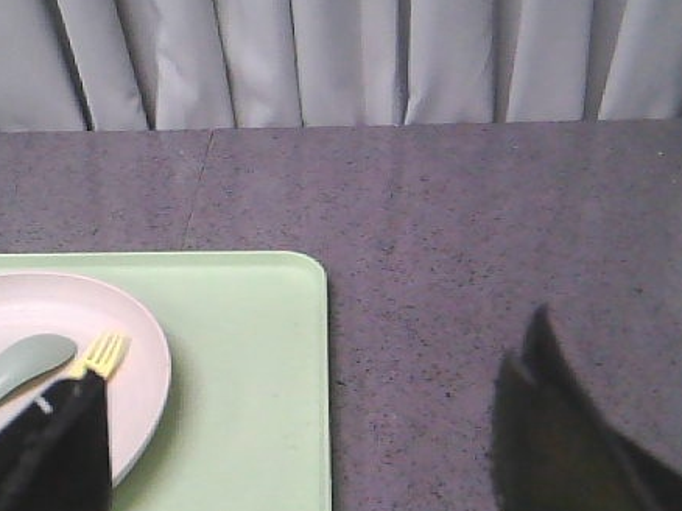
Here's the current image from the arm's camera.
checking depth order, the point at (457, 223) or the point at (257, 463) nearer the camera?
point at (257, 463)
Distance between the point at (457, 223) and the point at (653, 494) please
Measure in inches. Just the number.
21.8
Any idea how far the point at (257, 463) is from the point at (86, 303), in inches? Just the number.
6.7
